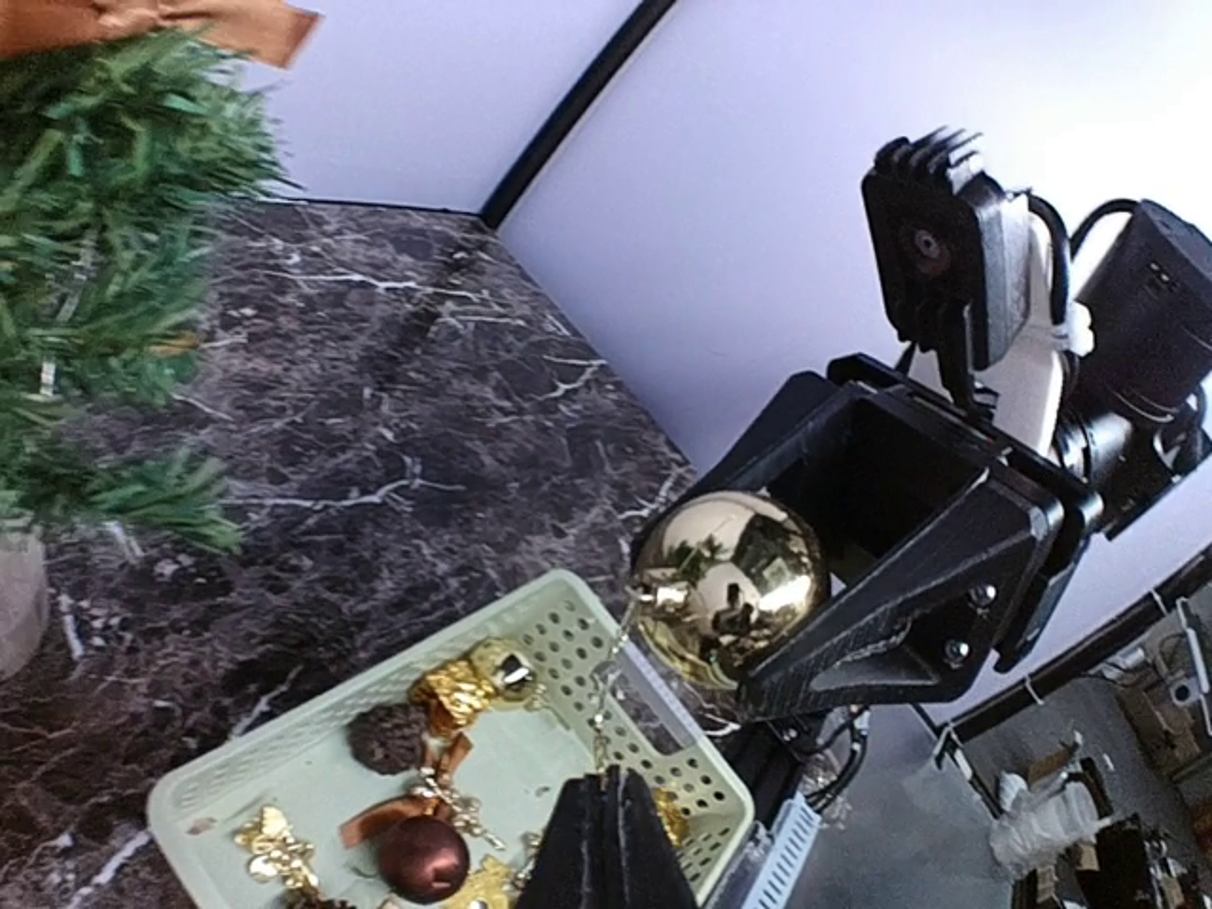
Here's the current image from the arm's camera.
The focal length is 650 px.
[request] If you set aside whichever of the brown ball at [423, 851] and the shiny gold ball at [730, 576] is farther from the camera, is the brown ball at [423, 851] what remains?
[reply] No
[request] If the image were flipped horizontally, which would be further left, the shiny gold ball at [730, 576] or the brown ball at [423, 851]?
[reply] The shiny gold ball
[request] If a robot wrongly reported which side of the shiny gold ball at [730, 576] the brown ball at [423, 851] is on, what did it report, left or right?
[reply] Right
